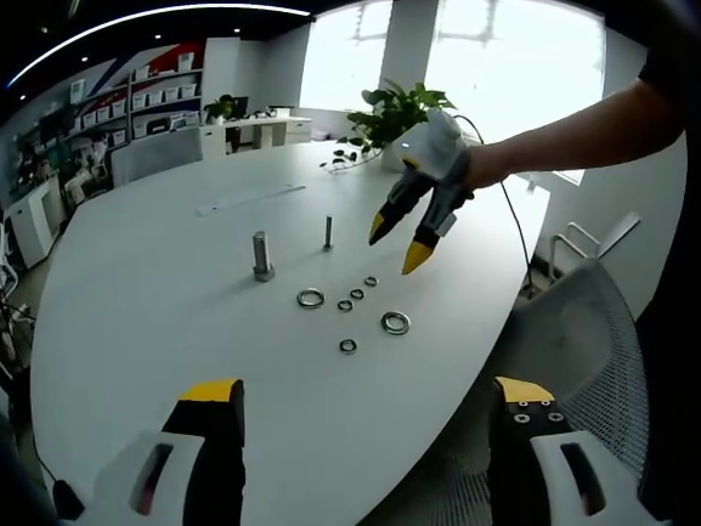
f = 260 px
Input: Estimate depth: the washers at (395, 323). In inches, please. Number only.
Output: 11.9
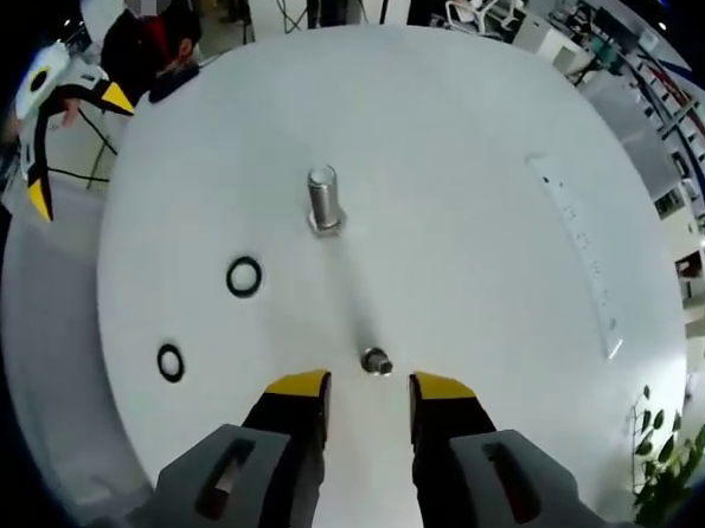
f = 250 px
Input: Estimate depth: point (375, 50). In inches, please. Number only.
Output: 12.5
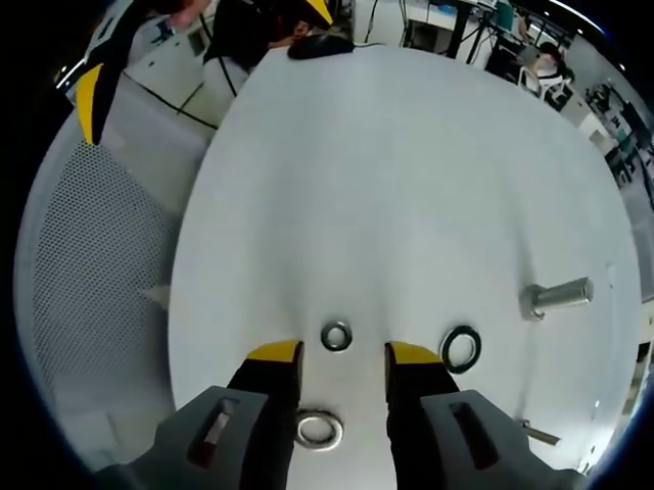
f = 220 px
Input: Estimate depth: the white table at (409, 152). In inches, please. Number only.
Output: 6.6
